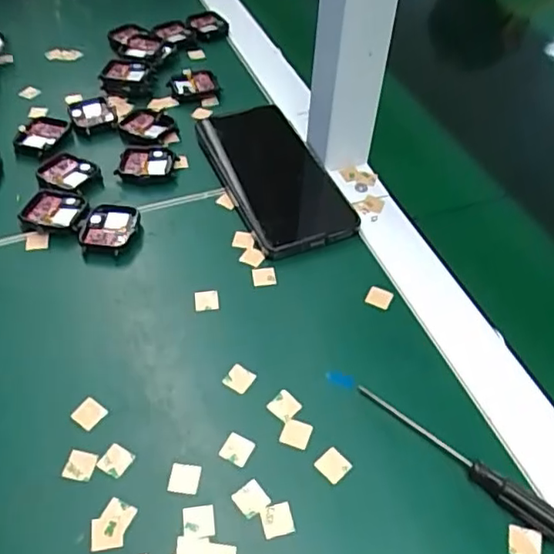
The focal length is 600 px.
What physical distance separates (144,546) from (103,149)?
327mm

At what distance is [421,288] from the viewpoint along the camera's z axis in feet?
1.63

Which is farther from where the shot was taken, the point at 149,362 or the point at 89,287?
the point at 89,287

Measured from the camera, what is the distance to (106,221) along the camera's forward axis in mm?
441

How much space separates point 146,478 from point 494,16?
1282mm

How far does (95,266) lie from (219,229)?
0.09 m

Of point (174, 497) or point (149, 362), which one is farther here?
point (149, 362)

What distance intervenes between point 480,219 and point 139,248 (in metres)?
0.49

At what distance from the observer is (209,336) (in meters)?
0.39

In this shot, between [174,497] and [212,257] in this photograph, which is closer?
[174,497]

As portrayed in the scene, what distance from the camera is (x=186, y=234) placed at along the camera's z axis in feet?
1.48

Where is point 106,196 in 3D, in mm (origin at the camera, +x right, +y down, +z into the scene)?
(-133, -63, 469)

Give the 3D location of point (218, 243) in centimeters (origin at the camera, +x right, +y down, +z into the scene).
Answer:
(-4.3, -2.4, 44.1)

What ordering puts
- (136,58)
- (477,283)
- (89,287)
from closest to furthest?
(89,287) → (136,58) → (477,283)

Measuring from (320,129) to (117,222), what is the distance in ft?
0.57

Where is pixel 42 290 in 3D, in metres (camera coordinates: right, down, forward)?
(-0.164, 0.010, 0.421)

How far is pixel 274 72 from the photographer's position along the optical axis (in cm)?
65.0

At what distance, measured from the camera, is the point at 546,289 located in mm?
828

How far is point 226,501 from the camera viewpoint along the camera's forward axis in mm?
319

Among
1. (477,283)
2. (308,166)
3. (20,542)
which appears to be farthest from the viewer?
(477,283)

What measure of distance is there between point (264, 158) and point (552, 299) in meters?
0.53

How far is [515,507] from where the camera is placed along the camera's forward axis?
313 mm

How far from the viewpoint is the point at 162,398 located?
358 mm
